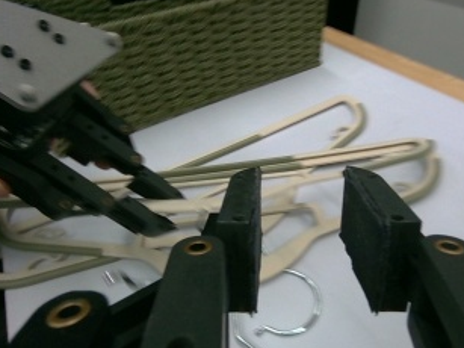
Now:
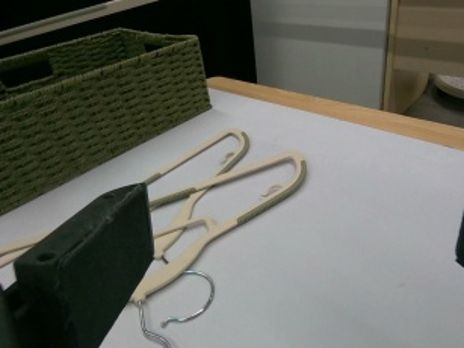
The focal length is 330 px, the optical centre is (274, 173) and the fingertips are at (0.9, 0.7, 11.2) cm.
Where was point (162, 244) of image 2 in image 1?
[262, 227]
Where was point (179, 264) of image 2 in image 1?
[280, 258]
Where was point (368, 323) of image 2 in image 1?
out of view
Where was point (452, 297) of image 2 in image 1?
out of view
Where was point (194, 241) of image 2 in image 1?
[298, 232]
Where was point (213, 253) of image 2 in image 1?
[320, 254]
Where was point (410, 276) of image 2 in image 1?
out of view
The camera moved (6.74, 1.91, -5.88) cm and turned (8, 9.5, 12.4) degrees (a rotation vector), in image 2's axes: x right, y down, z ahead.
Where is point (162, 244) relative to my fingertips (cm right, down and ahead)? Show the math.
Match in image 1: (262, 227)
Lens distortion: small
Without the rotation = (262, 227) rotated by (-8, -9.5, -12.4) degrees = (223, 284)
Disparity in x = 223 − 162 = 61 px
Pixels from centre = 223 − 274 = -51 px
Depth = (focal length × move right − pixels from centre × move ahead) / disparity = (330 × 6.74 − (-51) × (-5.88)) / 61 = (2224.2 − 299.88) / 61 = 1924.32 / 61 = 31.5 cm
Right of the camera = (x − centre x) × depth / focal length = (162 − 274) × 31.5 / 330 = -10.7 cm
Down from the camera = (y − centre y) × depth / focal length = (244 − 173) × 31.5 / 330 = 6.8 cm
Offset = (right, down, depth) − fingertips = (-10.7, 6.8, 31.5) − (0.9, 0.7, 11.2) = (-11.6, 6.1, 20.3) cm
Is that point where the fingertips would close? no
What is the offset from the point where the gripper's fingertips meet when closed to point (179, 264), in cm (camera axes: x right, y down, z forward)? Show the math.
Match in image 1: (280, 258)
Lens distortion: small
Without the rotation = (280, 258) rotated by (-8, -9.5, -12.4) degrees = (249, 312)
Disparity in x = 249 − 179 = 70 px
Pixels from centre = 249 − 274 = -25 px
Depth = (focal length × move right − pixels from centre × move ahead) / disparity = (330 × 6.74 − (-25) × (-5.88)) / 70 = (2224.2 − 147) / 70 = 2077.2 / 70 = 29.7 cm
Right of the camera = (x − centre x) × depth / focal length = (179 − 274) × 29.7 / 330 = -8.6 cm
Down from the camera = (y − centre y) × depth / focal length = (264 − 173) × 29.7 / 330 = 8.2 cm
Offset = (right, down, depth) − fingertips = (-8.6, 8.2, 29.7) − (0.9, 0.7, 11.2) = (-9.5, 7.5, 18.5) cm
Is that point where the fingertips would close? no
